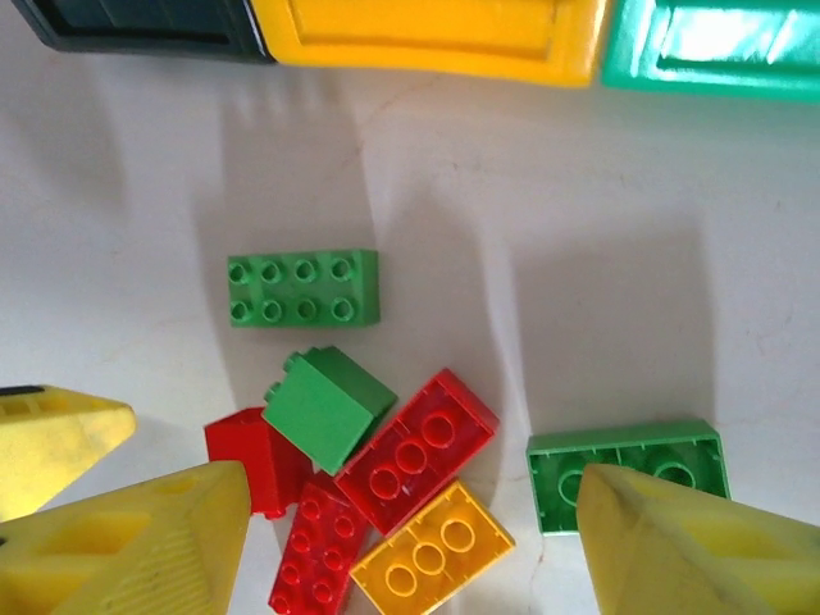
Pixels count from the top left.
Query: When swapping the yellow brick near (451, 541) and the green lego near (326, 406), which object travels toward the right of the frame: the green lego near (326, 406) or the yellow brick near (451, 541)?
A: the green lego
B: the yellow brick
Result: A
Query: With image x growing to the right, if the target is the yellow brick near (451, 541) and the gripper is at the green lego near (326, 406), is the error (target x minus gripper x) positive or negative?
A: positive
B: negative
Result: A
